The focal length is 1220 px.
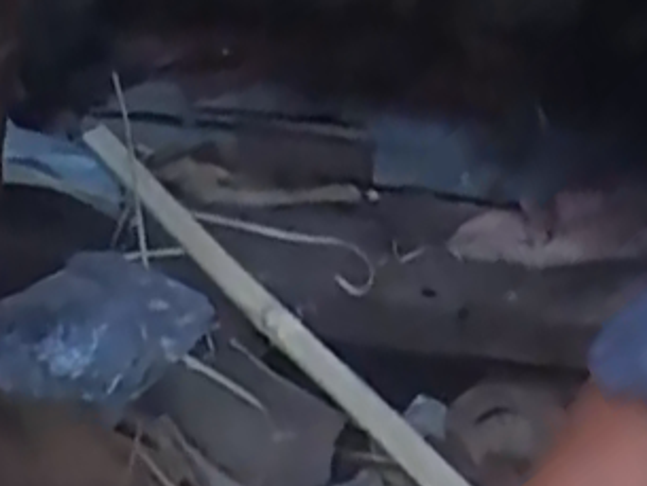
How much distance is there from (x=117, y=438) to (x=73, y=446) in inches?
1.20

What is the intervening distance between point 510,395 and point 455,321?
0.100 metres

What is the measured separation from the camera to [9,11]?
33.8 centimetres

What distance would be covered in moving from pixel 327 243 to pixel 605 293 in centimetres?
18.2

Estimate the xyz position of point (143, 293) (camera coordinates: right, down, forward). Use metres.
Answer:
(-0.110, 0.031, 0.737)

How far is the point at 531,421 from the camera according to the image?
827 mm

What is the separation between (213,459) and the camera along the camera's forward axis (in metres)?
0.735

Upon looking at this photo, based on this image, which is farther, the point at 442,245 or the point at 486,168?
the point at 486,168

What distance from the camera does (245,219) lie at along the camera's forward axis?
33.72 inches

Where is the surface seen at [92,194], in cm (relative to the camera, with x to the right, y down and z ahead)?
(-15.0, -3.2, 78.2)

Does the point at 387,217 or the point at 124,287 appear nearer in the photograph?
the point at 124,287

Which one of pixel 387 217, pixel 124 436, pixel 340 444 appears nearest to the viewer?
pixel 124 436

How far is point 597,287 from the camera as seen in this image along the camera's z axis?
0.789m

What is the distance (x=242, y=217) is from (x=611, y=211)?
249mm

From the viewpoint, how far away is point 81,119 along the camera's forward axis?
3.153ft

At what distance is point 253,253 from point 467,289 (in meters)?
0.140

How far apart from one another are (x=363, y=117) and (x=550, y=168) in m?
0.171

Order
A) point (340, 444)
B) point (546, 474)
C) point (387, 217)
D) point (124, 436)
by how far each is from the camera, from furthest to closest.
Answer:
point (387, 217), point (340, 444), point (124, 436), point (546, 474)

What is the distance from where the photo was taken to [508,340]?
0.767 m

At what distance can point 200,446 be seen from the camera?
73.9 cm

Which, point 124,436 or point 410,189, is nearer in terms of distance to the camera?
point 124,436

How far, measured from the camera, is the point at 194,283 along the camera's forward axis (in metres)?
0.755

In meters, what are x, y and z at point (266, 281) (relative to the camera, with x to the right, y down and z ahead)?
(-0.036, 0.024, 0.769)
